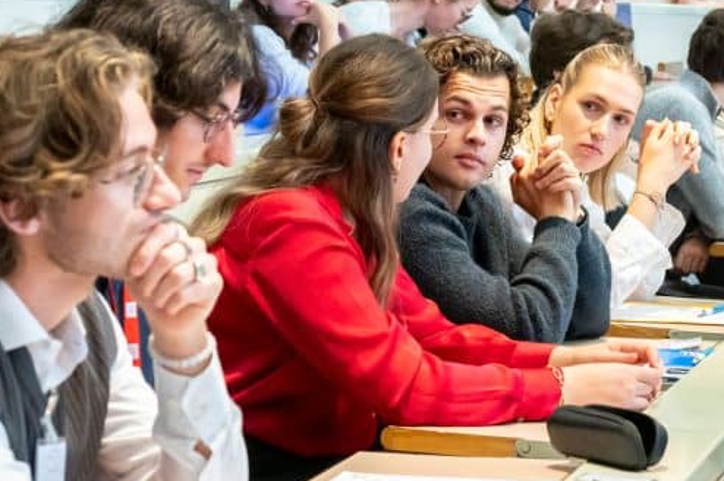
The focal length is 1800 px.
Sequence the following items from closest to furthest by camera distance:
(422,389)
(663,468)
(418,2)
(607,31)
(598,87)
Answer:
(663,468) → (422,389) → (598,87) → (607,31) → (418,2)

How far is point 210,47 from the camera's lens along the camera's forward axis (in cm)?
237

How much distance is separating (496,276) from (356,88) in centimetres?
63

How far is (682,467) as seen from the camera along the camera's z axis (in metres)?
2.20

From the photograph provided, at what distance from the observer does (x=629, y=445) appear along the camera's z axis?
2.14 meters

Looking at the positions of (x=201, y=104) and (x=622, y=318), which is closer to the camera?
(x=201, y=104)

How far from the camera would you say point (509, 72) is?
3.33 metres

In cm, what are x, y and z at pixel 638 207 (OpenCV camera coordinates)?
(62, -7, 400)

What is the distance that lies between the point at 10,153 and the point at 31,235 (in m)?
0.09

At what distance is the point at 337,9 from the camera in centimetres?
570

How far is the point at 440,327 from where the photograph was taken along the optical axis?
3033 mm

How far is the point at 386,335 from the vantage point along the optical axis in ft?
8.55

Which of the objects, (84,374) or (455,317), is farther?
(455,317)

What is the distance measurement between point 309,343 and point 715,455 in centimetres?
62

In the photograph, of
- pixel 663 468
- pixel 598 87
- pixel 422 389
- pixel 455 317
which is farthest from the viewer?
pixel 598 87

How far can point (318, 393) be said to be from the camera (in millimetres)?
2753

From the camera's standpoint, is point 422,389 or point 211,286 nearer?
point 211,286

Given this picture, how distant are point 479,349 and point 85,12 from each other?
0.94 m

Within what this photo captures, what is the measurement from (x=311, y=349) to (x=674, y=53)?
5731 mm

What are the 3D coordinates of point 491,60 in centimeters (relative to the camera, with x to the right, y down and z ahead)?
(24, -33, 327)

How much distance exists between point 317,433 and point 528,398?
331 millimetres

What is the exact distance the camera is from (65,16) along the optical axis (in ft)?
8.05

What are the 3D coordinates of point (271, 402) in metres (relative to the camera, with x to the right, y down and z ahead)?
(-0.14, 0.25, 2.77)
